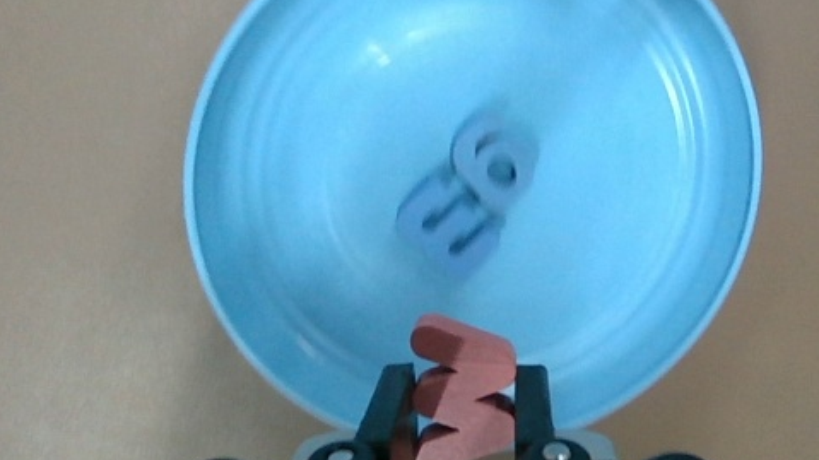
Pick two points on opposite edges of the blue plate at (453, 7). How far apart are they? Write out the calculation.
Physical size ≈ 19.3 cm
Edge pixels: (187, 155), (760, 160)
Apparent size = √((760 − 187)² + (160 − 155)²) = 573 px
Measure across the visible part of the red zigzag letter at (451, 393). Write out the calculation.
Physical size ≈ 1.9 cm
Edge pixels: (415, 395), (498, 392)
Apparent size = √((498 − 415)² + (395 − 392)²) = 83 px
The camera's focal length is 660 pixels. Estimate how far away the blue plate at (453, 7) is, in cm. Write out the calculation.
Distance from the camera = focal length × physical size ÷ apparent size = 660 × 19.3 ÷ 573 = 22.2 cm
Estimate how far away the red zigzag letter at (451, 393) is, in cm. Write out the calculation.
Distance from the camera = focal length × physical size ÷ apparent size = 660 × 1.9 ÷ 83 = 15.1 cm
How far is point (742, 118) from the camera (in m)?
0.24
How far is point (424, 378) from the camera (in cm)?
15.1
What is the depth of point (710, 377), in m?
0.29
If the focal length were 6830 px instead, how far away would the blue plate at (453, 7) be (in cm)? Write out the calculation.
Distance from the camera = focal length × physical size ÷ apparent size = 6830 × 19.3 ÷ 573 = 230.1 cm
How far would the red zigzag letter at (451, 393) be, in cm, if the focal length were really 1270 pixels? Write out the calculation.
Distance from the camera = focal length × physical size ÷ apparent size = 1270 × 1.9 ÷ 83 = 29.1 cm
